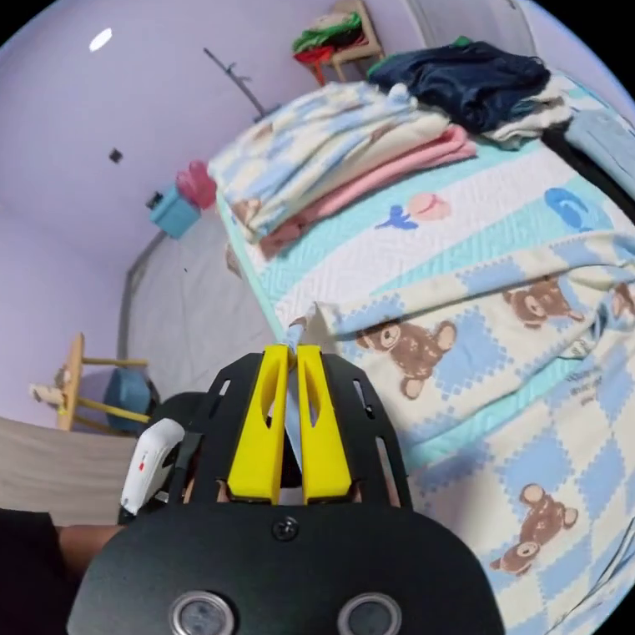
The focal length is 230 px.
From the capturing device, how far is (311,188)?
0.281m

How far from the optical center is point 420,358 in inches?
8.25

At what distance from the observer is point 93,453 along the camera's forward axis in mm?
523

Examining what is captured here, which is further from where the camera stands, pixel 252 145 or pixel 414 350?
pixel 252 145

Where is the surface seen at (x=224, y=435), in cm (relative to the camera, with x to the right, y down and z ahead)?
(-3.0, 3.8, 6.5)

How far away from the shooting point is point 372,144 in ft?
0.863

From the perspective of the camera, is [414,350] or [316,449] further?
[414,350]

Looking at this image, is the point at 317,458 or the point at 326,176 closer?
the point at 317,458

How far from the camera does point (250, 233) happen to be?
0.289 m

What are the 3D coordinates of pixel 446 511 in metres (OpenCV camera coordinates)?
(0.125, 0.168, 0.149)

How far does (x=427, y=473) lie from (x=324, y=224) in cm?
32.5

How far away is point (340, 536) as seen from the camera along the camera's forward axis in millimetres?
38

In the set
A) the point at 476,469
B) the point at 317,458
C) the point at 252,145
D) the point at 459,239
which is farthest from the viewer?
the point at 252,145

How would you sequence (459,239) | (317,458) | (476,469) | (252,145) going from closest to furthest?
(317,458) → (476,469) → (459,239) → (252,145)

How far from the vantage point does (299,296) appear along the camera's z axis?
1.001 ft

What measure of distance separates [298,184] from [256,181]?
0.078 m

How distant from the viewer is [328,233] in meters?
0.318

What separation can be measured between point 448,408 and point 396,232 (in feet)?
0.668

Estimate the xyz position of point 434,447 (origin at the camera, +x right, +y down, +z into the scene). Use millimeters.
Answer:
(108, 111, 177)

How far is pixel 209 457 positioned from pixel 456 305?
23.8 centimetres

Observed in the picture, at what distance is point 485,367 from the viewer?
0.183 metres

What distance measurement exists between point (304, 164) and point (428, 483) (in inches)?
15.12

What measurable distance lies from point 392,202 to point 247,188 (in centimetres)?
20.4
